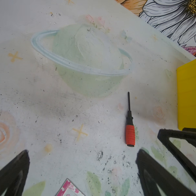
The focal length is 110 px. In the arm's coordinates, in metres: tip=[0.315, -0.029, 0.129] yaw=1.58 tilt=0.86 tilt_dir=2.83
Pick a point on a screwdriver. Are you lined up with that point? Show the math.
Screwdriver: at (129, 129)
Where the gripper would land, going straight down: (60, 147)
Gap right in the picture ≈ 0.149 m
Gap up in the picture ≈ 0.030 m
Picture right, in the arm's axes = (cos(yaw), sin(yaw)) = (cos(1.58), sin(1.58)) = (-0.009, 1.000)
Picture up, in the arm's axes = (-sin(yaw), cos(yaw)) = (-1.000, -0.009)
Move = gap right · picture right + gap up · picture up = 0.149 · (-0.009, 1.000) + 0.030 · (-1.000, -0.009) = (-0.031, 0.149) m
Goal = tip + move = (0.315, -0.029) + (-0.031, 0.149) = (0.284, 0.120) m
Length of the move = √((-0.031)² + 0.149²) = 0.152 m
Lined up (within 0.02 m)? 0.152 ≥ 0.02, so no
